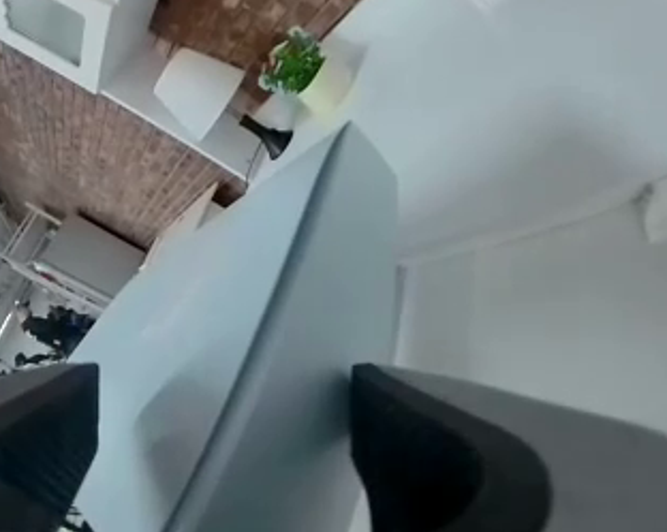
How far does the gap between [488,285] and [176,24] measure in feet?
3.283

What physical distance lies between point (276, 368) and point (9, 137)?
2522mm

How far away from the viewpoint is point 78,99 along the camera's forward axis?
991 mm

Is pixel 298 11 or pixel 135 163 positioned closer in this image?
pixel 298 11

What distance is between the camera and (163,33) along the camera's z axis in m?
0.730

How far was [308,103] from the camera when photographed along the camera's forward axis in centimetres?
66.6

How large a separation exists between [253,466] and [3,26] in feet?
3.395

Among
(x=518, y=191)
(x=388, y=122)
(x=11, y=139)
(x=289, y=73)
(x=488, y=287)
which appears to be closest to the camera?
(x=518, y=191)

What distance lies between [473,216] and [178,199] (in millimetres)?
1681

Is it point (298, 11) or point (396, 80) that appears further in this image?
point (298, 11)

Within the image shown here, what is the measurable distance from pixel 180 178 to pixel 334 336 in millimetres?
1603

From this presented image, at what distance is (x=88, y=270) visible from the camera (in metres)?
2.071

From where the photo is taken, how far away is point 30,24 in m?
0.393

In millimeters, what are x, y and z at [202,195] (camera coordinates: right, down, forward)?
(-647, -350, 1503)

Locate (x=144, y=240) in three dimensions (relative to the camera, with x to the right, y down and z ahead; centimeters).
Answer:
(-151.4, -17.5, 231.6)

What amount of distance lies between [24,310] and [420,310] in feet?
14.052

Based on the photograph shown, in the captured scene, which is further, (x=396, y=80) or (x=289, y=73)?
(x=289, y=73)

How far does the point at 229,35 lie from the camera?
29.38 inches

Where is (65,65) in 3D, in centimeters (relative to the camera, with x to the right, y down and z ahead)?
(-63.2, -49.5, 50.8)

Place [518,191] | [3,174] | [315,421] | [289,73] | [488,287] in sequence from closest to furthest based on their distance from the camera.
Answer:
[315,421], [518,191], [488,287], [289,73], [3,174]

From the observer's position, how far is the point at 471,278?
36.6 centimetres

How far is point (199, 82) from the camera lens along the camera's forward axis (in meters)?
0.605

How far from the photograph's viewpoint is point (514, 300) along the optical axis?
0.323 metres
